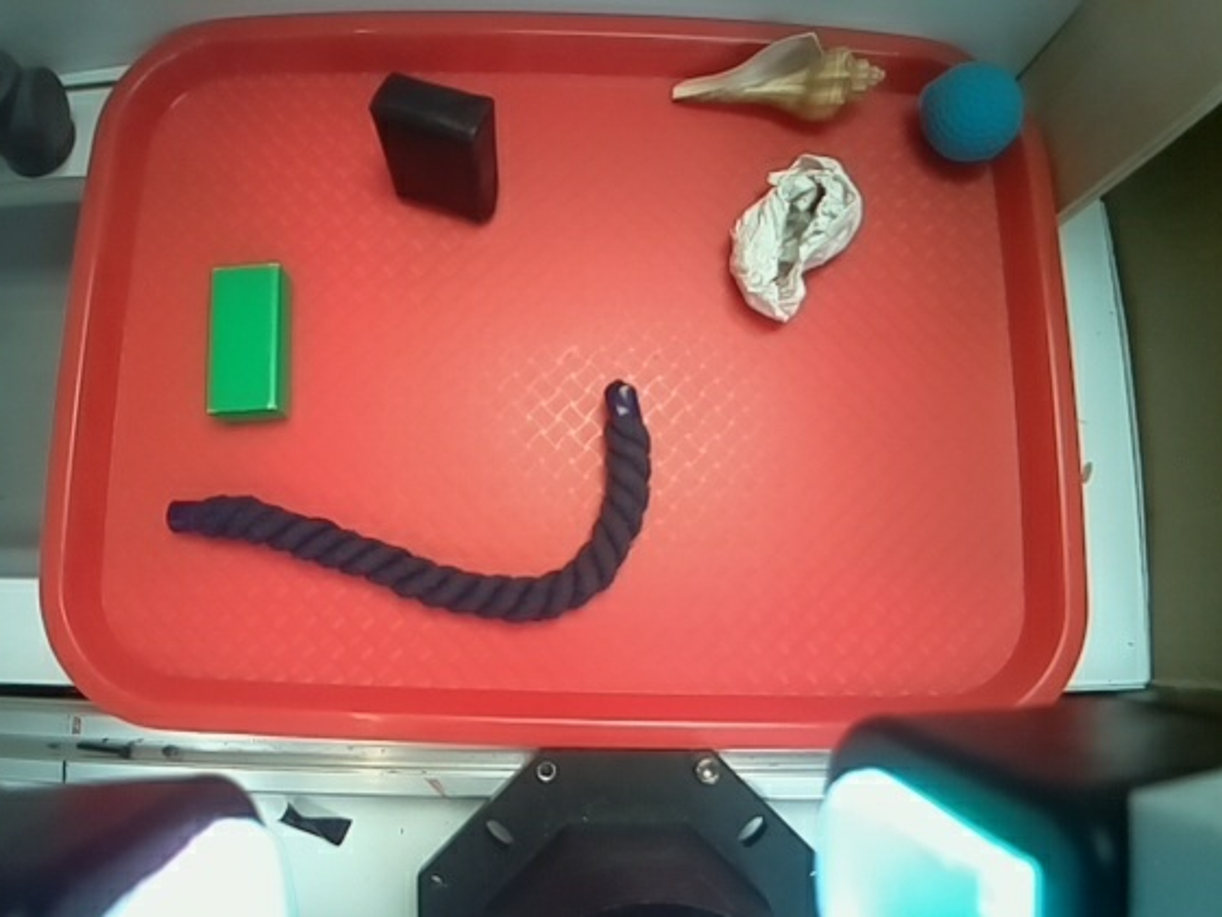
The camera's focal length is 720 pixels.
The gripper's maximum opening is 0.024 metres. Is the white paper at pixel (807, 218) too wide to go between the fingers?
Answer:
yep
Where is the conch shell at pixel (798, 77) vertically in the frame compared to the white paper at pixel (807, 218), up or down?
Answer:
up
